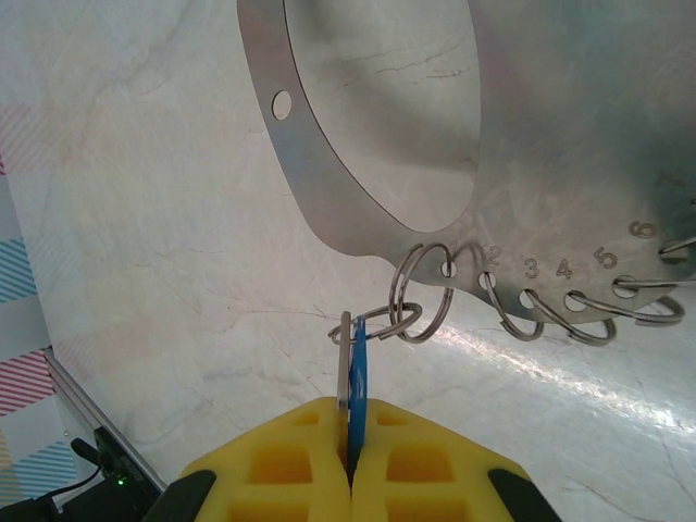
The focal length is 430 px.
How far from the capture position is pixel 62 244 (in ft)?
1.40

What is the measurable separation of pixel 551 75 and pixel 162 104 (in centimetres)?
19.7

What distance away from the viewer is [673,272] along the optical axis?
97 mm

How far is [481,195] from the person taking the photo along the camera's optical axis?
124mm

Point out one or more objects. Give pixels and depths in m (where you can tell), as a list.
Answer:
- small ring [381, 317]
- blue-headed key [359, 374]: 0.073 m

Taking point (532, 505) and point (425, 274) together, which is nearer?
point (532, 505)

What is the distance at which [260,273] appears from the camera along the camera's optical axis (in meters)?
0.21

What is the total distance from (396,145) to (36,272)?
0.57m

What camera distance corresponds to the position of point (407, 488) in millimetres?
58

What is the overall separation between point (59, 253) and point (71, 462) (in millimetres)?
479

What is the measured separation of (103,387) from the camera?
1.522 feet

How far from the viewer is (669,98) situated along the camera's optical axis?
0.09m

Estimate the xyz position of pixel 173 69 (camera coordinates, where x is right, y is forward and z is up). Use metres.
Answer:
(-0.085, 0.213, 0.097)

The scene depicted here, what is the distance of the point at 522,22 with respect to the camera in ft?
0.34

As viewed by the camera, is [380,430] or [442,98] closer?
[380,430]

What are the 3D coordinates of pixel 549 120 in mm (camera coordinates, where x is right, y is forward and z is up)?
(52, 107, 36)

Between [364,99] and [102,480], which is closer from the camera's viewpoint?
[364,99]

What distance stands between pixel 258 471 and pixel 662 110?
0.356 ft
